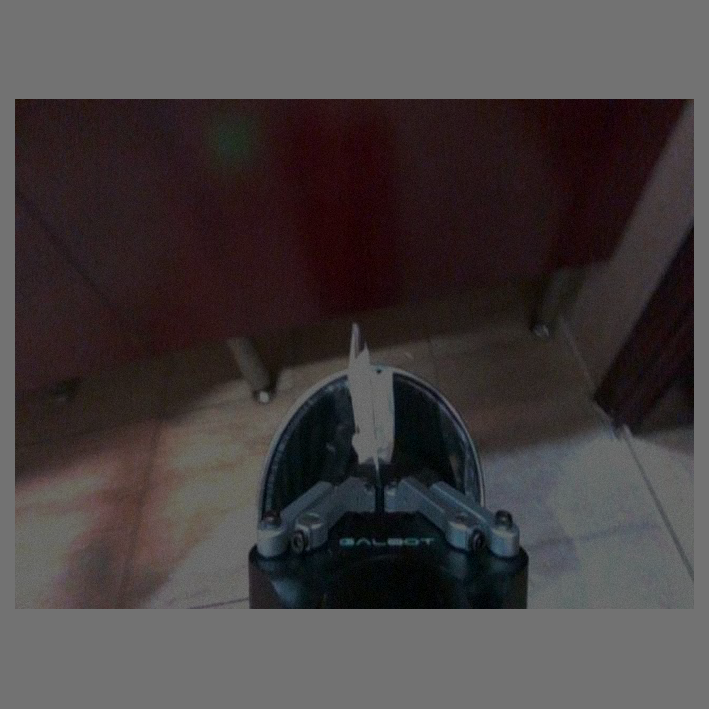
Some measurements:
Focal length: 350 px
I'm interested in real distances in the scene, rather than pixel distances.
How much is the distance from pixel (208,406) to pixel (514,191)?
approximately 0.654m
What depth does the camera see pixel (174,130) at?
approximately 0.352m
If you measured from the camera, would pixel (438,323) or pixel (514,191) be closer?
pixel (514,191)
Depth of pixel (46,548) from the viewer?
approximately 0.677m
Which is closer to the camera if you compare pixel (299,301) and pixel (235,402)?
pixel (299,301)
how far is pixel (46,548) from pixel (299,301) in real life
approximately 0.648m
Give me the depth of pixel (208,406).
approximately 0.747m
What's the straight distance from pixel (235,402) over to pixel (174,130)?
approximately 0.469m
